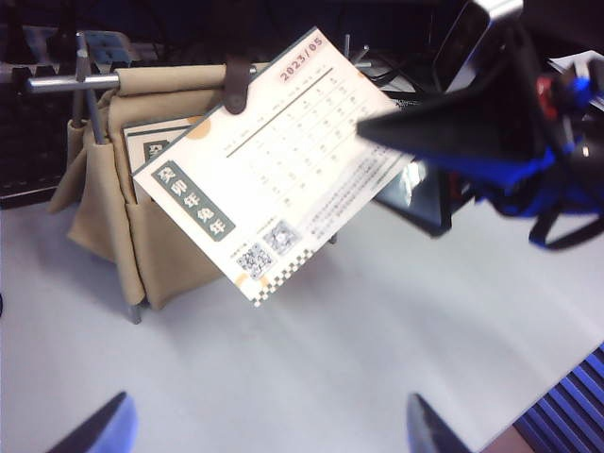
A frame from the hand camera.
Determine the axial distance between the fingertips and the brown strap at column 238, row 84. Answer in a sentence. The gripper's remaining advance to be level with the brown strap at column 238, row 84 is 19.2 cm.
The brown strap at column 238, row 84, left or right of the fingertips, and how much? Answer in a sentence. The horizontal offset in the image from the tool tip to the brown strap at column 238, row 84 is 3.4 cm to the left.
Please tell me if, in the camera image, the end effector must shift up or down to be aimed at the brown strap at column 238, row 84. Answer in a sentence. For the jaws to point directly at the brown strap at column 238, row 84, the camera frame direction is up.
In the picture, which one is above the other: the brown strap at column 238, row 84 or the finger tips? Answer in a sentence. The brown strap at column 238, row 84 appears above the finger tips in the picture.
